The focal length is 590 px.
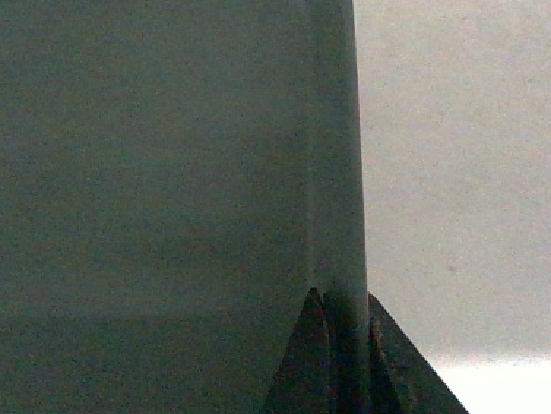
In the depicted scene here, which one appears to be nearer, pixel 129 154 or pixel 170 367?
pixel 170 367

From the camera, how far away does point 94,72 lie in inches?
5.30

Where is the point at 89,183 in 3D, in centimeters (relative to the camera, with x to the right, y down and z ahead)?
(-3.8, -0.5, 12.1)

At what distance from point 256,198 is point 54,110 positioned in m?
0.052

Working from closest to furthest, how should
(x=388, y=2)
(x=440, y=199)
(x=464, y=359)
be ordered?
1. (x=464, y=359)
2. (x=440, y=199)
3. (x=388, y=2)

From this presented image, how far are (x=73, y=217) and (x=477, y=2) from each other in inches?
9.86

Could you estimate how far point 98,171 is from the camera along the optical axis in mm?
122

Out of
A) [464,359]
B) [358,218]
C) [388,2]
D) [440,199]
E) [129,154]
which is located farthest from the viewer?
[388,2]

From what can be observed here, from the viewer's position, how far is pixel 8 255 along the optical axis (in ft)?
0.373

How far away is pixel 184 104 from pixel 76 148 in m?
0.025

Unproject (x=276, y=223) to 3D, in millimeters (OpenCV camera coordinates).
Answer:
(0, 3, 114)

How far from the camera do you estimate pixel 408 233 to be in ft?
0.744

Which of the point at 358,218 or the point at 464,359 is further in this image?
the point at 464,359

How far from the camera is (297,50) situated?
133 millimetres

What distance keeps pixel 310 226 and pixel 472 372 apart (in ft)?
0.380

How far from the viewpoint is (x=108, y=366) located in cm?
10.3

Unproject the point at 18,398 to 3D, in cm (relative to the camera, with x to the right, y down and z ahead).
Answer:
(-4.4, 3.3, 10.1)

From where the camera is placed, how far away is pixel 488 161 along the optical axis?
24.2 cm

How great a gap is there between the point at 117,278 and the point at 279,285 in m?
0.030

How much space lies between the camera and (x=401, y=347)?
86 mm

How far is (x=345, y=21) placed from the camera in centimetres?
12.8

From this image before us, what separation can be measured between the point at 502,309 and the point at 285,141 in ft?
0.415

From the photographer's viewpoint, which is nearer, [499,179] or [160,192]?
[160,192]
